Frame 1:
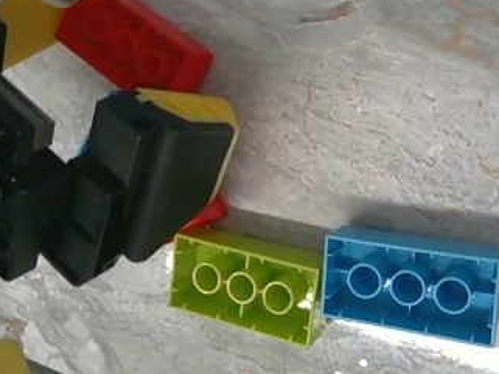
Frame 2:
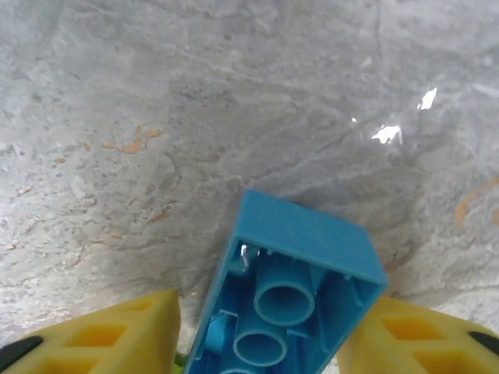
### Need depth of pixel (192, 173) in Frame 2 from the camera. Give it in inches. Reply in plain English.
The camera is 3.1 in from pixel (192, 173) in Frame 2.

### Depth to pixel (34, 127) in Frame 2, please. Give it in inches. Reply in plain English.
Estimated at 3.0 in.

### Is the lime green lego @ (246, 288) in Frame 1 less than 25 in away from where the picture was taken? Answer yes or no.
Yes

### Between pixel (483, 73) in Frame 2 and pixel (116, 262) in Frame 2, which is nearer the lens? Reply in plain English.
The nearer one is pixel (483, 73) in Frame 2.

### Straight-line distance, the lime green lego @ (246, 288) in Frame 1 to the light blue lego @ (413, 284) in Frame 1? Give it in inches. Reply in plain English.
The distance is about 2.7 in.

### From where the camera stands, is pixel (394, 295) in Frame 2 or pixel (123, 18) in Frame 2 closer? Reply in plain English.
Pretty sure it's pixel (123, 18) in Frame 2.

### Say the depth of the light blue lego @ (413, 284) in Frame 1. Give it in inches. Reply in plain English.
The camera is 8.7 in from the light blue lego @ (413, 284) in Frame 1.

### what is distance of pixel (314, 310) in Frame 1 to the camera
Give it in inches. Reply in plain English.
9.2 in, roughly.

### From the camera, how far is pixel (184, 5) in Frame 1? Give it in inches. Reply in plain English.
I'd say 10.6 in.

